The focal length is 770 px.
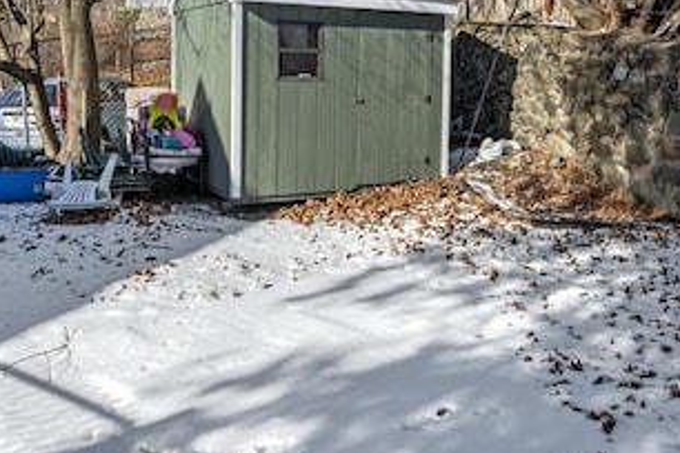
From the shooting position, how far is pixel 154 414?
321 centimetres

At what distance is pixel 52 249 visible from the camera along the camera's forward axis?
5.66 m

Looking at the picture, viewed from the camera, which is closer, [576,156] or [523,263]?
[523,263]

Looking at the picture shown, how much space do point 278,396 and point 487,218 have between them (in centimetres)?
305

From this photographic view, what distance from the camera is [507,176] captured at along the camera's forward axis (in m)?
7.04

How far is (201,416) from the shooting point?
10.3 feet

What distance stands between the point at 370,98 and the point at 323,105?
1.53 ft

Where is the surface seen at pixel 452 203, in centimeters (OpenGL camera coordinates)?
(95, 20, -647)

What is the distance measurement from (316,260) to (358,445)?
2389 millimetres

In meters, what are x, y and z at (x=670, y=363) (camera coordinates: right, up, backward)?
(1.42, -0.60, -3.23)

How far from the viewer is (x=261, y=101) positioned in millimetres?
6675

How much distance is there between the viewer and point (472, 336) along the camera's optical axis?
369cm

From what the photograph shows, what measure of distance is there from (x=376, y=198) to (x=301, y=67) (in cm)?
133

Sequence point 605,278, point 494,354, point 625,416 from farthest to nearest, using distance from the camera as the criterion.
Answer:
point 605,278, point 494,354, point 625,416

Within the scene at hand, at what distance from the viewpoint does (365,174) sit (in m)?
7.21

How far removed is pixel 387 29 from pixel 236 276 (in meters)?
3.19

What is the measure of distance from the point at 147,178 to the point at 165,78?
1054 cm

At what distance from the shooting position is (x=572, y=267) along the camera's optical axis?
179 inches

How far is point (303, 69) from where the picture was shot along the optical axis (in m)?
6.87

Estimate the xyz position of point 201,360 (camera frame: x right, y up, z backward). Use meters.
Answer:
(-0.59, -0.58, -3.66)

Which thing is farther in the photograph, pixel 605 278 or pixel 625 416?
pixel 605 278

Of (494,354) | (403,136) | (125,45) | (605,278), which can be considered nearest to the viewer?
(494,354)

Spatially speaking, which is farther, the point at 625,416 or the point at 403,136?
the point at 403,136
